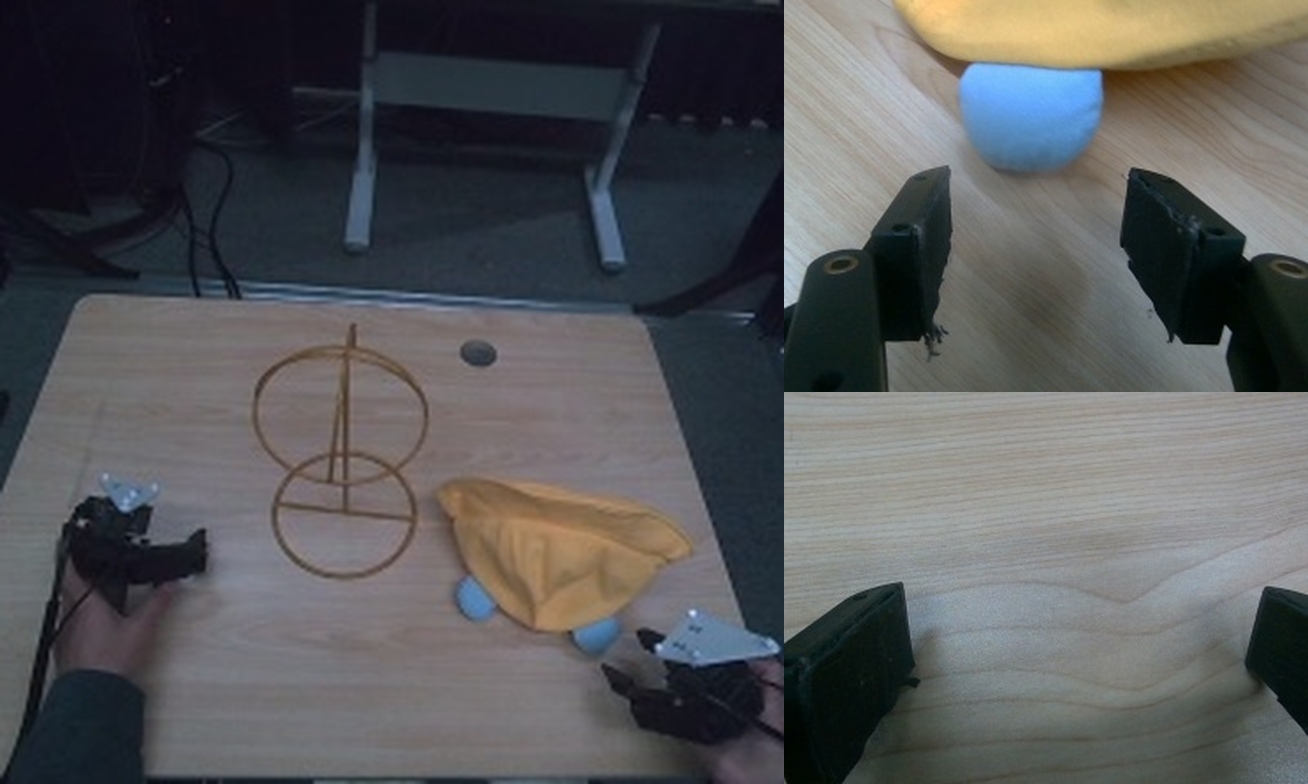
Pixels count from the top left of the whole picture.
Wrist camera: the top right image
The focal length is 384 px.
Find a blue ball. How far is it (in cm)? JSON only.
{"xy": [1032, 117], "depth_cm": 11.0}
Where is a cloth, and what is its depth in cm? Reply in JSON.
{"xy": [1138, 11], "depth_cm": 9.7}
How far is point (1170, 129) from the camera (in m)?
0.150
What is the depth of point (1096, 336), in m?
0.116
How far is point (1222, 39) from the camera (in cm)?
9.2
